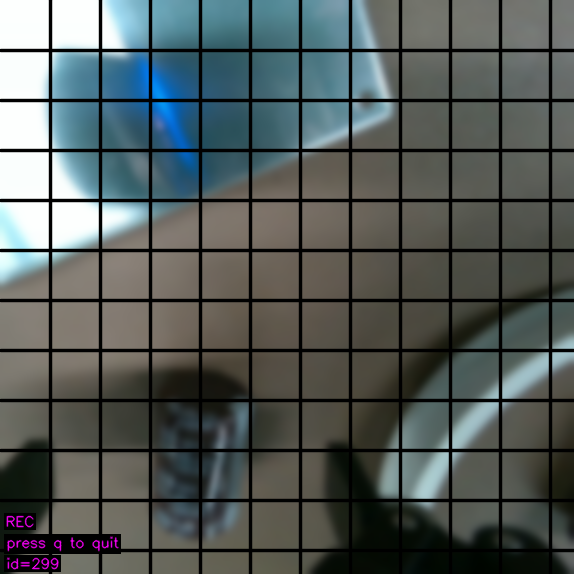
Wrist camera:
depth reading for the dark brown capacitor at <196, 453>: 5 inches
